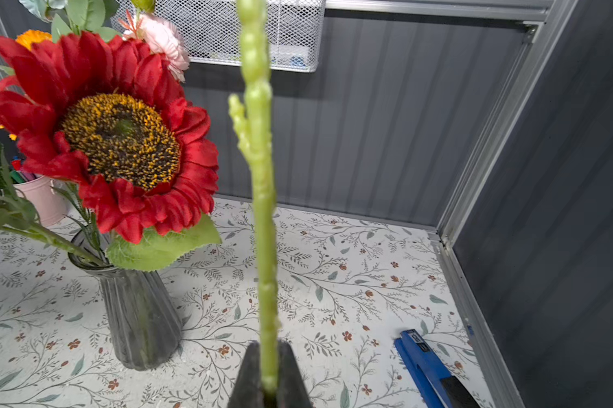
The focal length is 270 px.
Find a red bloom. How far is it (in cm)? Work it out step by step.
Pixel: (77, 77)
Endpoints: (38, 173), (170, 75)
Size in the image = √((170 − 38)² + (173 − 75)²) = 164 px
Real size ≈ 8.2 cm
Depth = focal length × real size ÷ size in the image = 270 × 8.2 ÷ 164 = 13.5 cm
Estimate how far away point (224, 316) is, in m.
0.502
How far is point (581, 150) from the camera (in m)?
0.393
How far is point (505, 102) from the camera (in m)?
0.540
